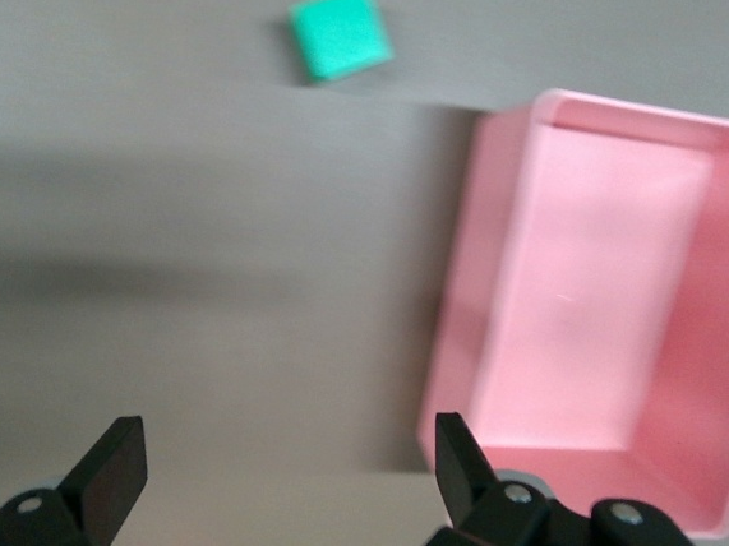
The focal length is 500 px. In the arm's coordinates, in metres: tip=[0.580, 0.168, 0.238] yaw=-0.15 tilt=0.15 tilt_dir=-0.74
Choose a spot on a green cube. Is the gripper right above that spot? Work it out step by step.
Green cube: at (341, 36)
Spot straight below the gripper: (269, 257)
Error right in the picture ≈ 0.050 m
Error up in the picture ≈ 0.159 m
Picture right, in the arm's axes = (cos(yaw), sin(yaw)) = (cos(-0.15), sin(-0.15)) = (0.989, -0.149)
Picture up, in the arm's axes = (-sin(yaw), cos(yaw)) = (0.149, 0.989)
Move = error right × picture right + error up × picture up = 0.050 × (0.989, -0.149) + 0.159 × (0.149, 0.989) = (0.073, 0.150) m
Goal = tip + move = (0.580, 0.168) + (0.073, 0.150) = (0.653, 0.318) m
Length of the move = √(0.073² + 0.150²) = 0.167 m
Lined up (within 0.02 m)? 0.167 ≥ 0.02, so no
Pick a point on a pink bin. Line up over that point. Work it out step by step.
Pink bin: at (580, 357)
Spot straight below the gripper: (269, 257)
Error right in the picture ≈ 0.288 m
Error up in the picture ≈ -0.110 m
Picture right, in the arm's axes = (cos(yaw), sin(yaw)) = (cos(-0.15), sin(-0.15)) = (0.989, -0.149)
Picture up, in the arm's axes = (-sin(yaw), cos(yaw)) = (0.149, 0.989)
Move = error right × picture right + error up × picture up = 0.288 × (0.989, -0.149) + (-0.110) × (0.149, 0.989) = (0.268, -0.152) m
Goal = tip + move = (0.580, 0.168) + (0.268, -0.152) = (0.848, 0.016) m
Length of the move = √(0.268² + (-0.152)²) = 0.308 m
Lined up to begin with (within 0.02 m)? 0.308 ≥ 0.02, so no
